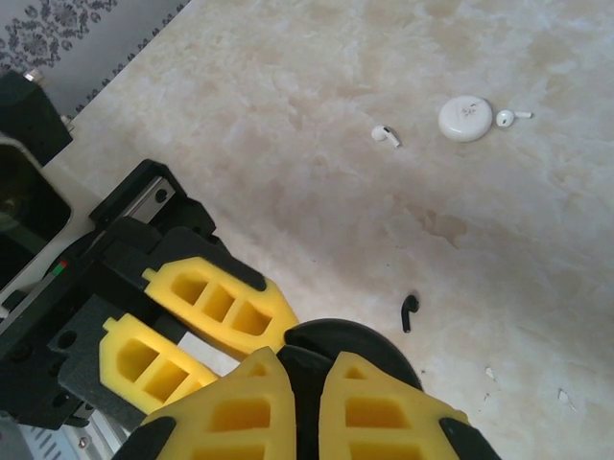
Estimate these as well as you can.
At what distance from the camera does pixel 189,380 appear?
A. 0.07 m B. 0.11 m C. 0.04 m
B.
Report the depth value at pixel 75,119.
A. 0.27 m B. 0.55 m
B.
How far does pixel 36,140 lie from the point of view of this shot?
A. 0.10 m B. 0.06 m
A.
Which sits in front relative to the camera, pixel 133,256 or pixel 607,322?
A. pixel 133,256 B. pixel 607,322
A.
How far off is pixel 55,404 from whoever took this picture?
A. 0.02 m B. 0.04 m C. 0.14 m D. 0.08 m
C.
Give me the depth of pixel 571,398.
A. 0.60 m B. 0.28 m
B.
